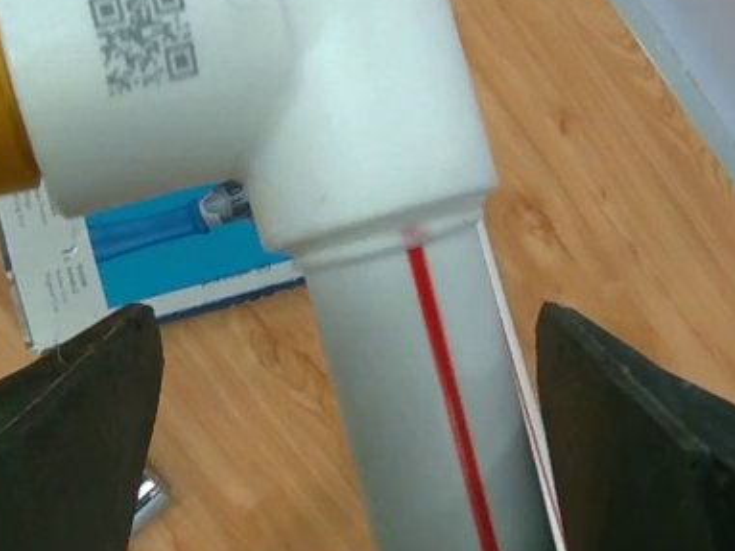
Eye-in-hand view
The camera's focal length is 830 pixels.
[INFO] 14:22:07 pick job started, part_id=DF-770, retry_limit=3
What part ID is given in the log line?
DF-770
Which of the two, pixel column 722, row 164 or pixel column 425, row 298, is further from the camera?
Pixel column 722, row 164, by depth.
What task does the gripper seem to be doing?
It seems to be picking up or handling a white pipe assembly.
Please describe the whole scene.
A white pipe with a red stripe, joined to a white fitting with a QR code, fills the middle of the view between two dark gripper fingers. An orange-yellow part is at the left edge, and a blue and white printed item lies behind the fitting. The surface below has a wood-grain look, and a small shiny metal object is partly visible at the lower left.
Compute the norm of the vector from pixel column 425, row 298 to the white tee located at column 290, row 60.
Around 34 millimetres.
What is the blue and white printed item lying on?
A wood-look surface
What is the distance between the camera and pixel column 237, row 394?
I'd estimate 489 millimetres.
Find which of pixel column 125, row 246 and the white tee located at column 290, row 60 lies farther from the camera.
Pixel column 125, row 246 is the more distant one.
